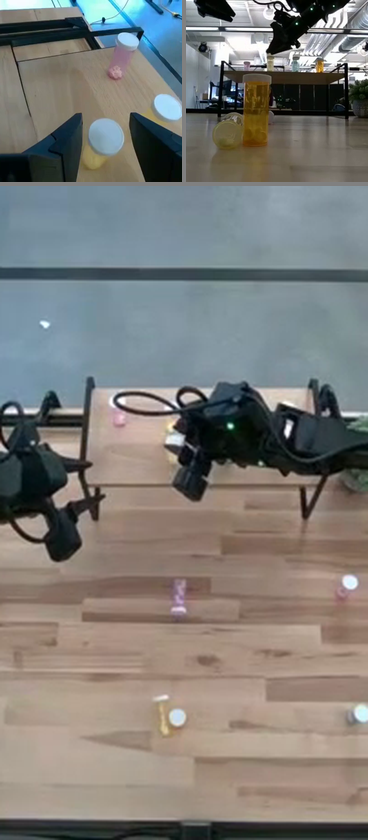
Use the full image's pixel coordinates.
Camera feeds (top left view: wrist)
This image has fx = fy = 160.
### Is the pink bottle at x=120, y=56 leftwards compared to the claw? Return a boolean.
False

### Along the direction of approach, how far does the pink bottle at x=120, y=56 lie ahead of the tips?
Roughly 11.1 cm

